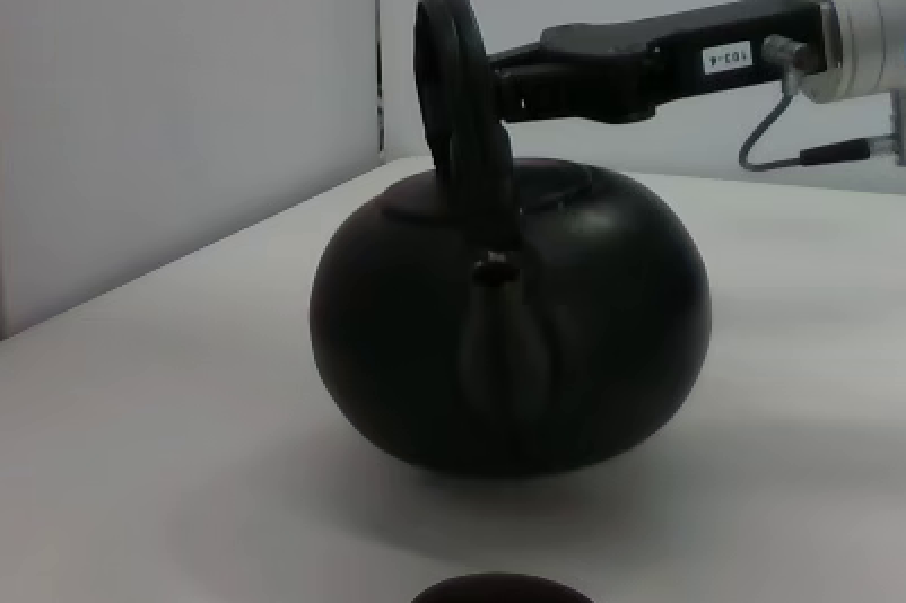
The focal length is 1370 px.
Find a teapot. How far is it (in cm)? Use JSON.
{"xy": [511, 310], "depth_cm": 39.4}
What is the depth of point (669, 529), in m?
0.431
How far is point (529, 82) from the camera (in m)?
0.455
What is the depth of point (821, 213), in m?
0.770
